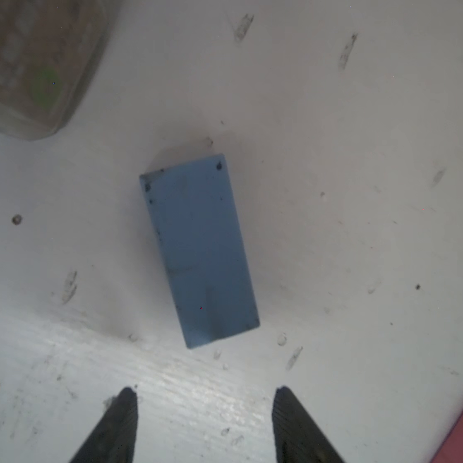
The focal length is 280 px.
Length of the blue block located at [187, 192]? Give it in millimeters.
59 mm
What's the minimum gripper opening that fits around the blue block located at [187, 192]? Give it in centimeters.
2.8 cm
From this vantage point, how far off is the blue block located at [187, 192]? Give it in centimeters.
9.1 cm
